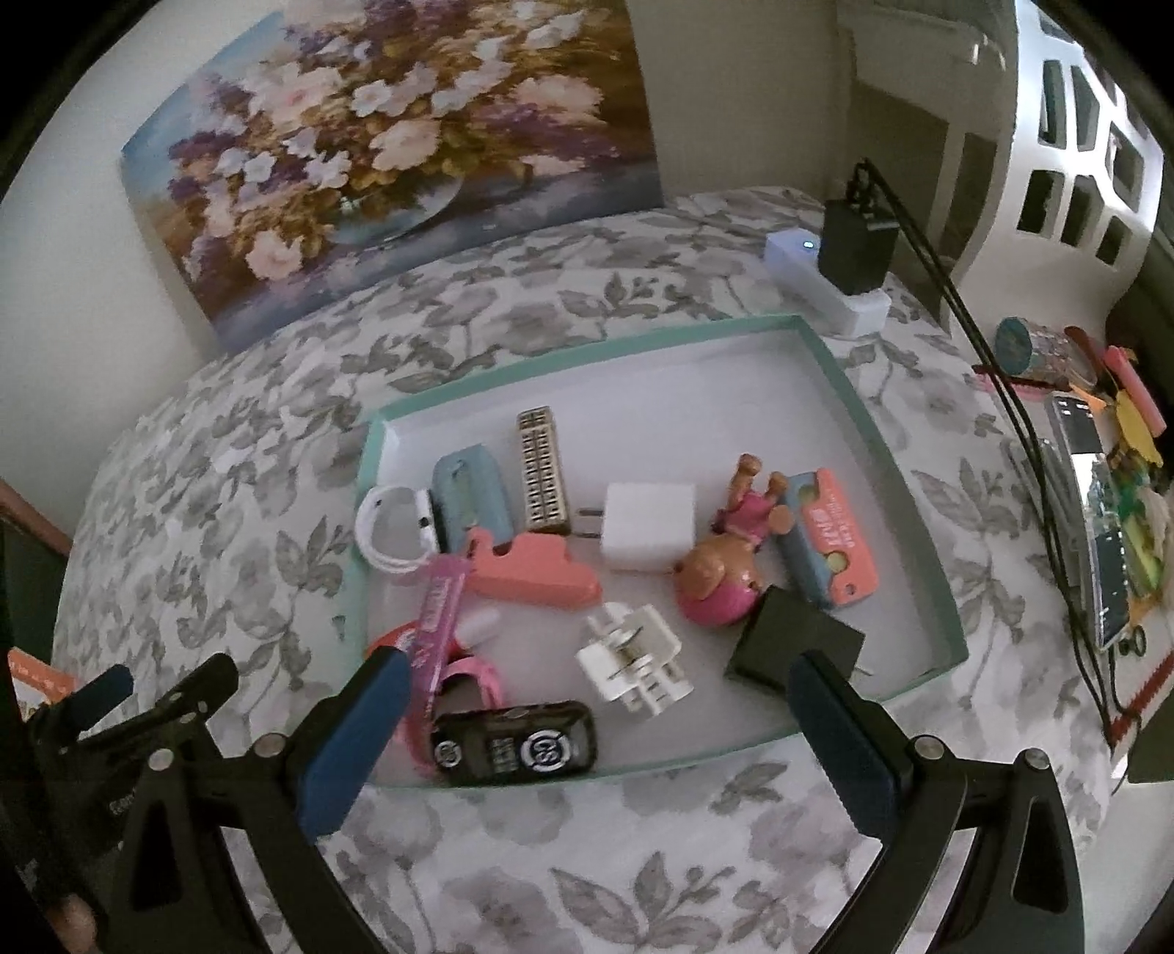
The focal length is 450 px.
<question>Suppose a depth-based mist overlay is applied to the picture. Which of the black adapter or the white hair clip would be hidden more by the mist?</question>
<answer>The black adapter.</answer>
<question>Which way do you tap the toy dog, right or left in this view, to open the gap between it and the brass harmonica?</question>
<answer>Right.</answer>
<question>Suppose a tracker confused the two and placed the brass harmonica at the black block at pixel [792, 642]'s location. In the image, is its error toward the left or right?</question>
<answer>Right.</answer>
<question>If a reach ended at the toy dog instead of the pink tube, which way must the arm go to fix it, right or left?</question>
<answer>Left.</answer>
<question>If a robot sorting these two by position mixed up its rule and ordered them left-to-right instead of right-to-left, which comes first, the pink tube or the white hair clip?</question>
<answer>The pink tube.</answer>
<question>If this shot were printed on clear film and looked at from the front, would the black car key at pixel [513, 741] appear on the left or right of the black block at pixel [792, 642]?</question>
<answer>Left.</answer>
